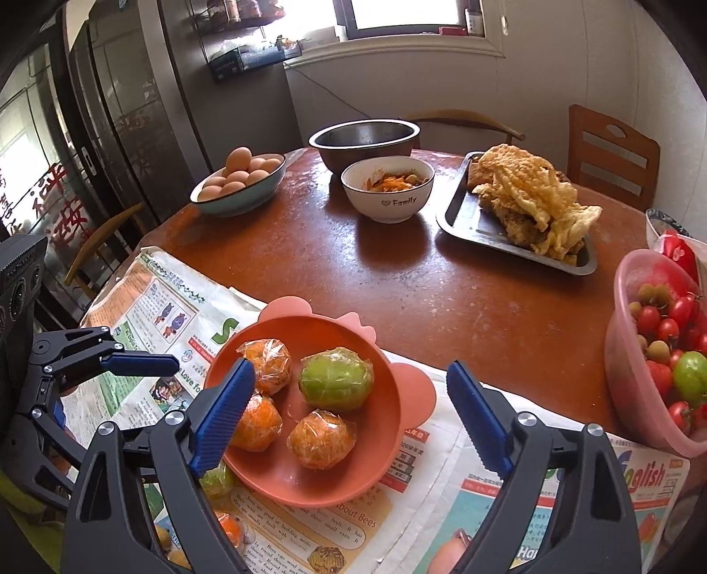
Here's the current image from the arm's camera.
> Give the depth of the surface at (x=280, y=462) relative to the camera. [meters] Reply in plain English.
The distance from the camera to the surface at (x=280, y=462) is 0.16 meters.
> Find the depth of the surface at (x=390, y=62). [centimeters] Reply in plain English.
Along the camera's viewing axis, the surface at (x=390, y=62) is 76 centimeters out.
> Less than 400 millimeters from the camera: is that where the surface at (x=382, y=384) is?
Yep
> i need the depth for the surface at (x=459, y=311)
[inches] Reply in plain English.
The camera sees the surface at (x=459, y=311) at a depth of 9 inches.
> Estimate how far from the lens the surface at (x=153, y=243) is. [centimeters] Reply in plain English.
The range from the camera to the surface at (x=153, y=243) is 42 centimeters.
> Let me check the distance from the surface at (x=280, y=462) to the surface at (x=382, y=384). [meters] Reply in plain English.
The Euclidean distance from the surface at (x=280, y=462) to the surface at (x=382, y=384) measures 0.09 meters.
